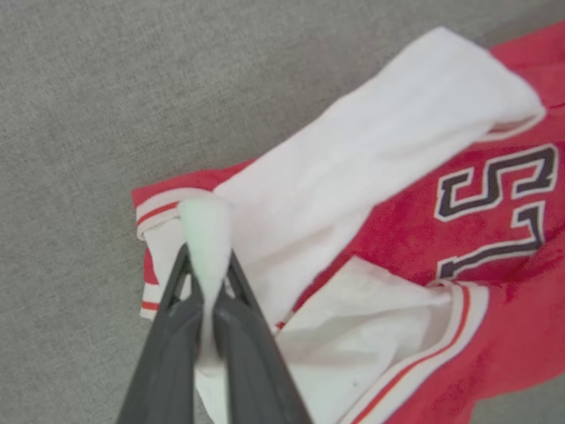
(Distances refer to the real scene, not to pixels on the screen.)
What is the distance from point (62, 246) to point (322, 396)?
0.470ft

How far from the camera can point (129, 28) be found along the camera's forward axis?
6.70 inches

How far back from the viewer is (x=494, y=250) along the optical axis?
0.673 ft

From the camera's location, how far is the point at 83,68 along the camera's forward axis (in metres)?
0.167

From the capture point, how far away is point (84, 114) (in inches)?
6.61

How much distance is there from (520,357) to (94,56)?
262 millimetres

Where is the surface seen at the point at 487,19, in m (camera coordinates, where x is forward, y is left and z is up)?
(0.203, -0.106, 0.101)

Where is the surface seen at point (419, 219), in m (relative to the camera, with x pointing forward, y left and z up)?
(0.199, -0.067, -0.003)

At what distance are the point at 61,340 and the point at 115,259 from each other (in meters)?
0.053

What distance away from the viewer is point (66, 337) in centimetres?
17.4

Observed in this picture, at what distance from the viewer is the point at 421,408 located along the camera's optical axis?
0.189 metres

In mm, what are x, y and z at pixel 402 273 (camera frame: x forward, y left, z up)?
(198, -59, -31)

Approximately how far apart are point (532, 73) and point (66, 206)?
0.767 feet

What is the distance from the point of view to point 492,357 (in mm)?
195

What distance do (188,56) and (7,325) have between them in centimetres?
17.1

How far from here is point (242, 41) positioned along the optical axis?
0.591 ft

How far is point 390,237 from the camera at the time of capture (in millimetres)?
197

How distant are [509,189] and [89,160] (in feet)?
0.708
